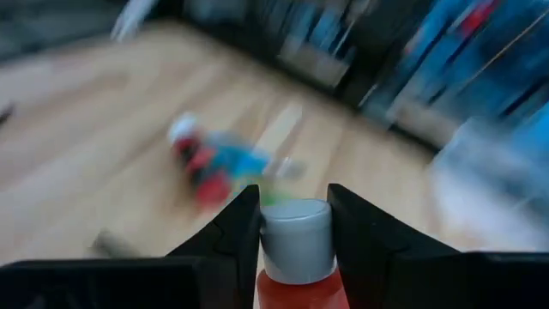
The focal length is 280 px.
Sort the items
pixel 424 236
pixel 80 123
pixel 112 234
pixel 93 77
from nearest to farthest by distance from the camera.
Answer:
pixel 424 236 < pixel 112 234 < pixel 80 123 < pixel 93 77

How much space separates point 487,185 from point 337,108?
270 mm

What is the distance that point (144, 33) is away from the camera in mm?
451

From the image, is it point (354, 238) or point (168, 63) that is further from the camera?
point (168, 63)

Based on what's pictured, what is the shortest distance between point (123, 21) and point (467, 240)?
22.71 inches

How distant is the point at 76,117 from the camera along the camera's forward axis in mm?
284

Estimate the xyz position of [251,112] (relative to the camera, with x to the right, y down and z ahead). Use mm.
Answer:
(-30, -55, 392)

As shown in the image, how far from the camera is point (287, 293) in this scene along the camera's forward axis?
0.292ft

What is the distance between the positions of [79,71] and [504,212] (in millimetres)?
617

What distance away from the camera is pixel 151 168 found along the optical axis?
0.270 meters

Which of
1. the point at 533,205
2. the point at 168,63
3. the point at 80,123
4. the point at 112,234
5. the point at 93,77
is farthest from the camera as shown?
the point at 533,205

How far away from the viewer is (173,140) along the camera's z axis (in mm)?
306

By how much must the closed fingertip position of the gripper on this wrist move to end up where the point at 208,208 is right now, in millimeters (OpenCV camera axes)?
(-71, 33, 151)

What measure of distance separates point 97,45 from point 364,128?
1.362 ft

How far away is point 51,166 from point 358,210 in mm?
265

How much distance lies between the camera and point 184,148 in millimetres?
269

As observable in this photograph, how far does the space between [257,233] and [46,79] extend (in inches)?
13.66

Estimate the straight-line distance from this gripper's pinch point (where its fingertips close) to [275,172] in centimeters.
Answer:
21.4

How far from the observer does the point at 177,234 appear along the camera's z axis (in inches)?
9.14

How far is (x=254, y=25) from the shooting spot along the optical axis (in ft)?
1.844

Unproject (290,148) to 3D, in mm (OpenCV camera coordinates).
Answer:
(22, -4, 363)

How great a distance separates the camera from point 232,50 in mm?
500

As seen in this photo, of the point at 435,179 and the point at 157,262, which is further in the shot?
the point at 435,179

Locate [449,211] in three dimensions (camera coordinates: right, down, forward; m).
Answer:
(0.238, 0.081, 0.377)

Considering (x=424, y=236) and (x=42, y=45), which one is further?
(x=42, y=45)

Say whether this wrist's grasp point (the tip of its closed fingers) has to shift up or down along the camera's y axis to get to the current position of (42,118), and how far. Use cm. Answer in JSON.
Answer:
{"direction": "up", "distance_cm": 5.0}

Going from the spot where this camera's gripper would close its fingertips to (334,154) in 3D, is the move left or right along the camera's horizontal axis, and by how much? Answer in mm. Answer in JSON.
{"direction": "right", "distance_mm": 74}
